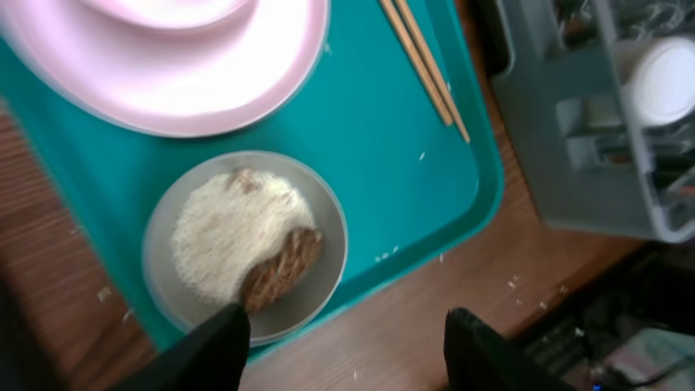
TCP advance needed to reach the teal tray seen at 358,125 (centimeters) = 20.4
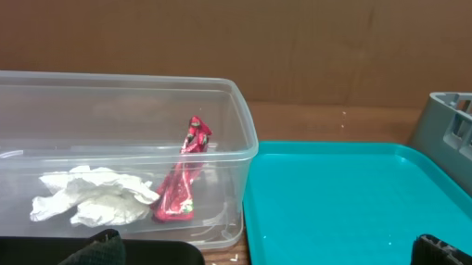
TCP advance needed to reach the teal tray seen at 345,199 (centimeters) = 24.0
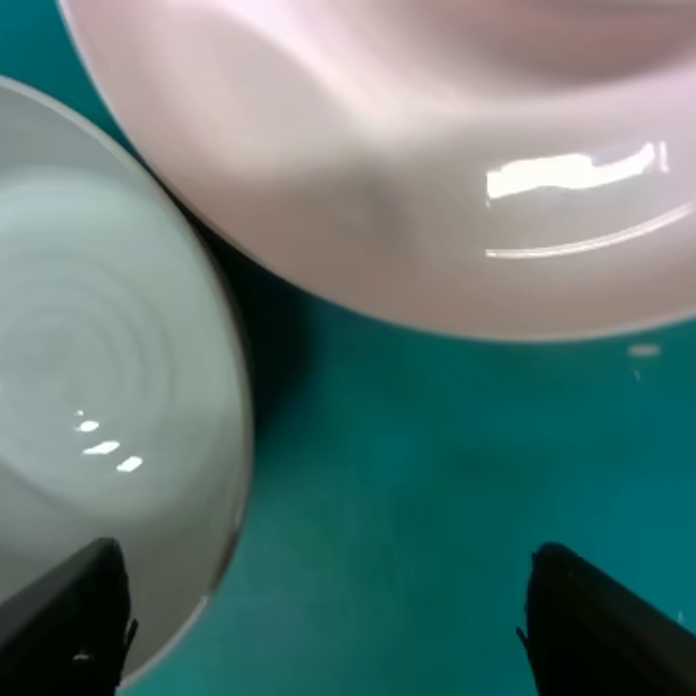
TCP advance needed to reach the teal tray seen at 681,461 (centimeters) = 4.6
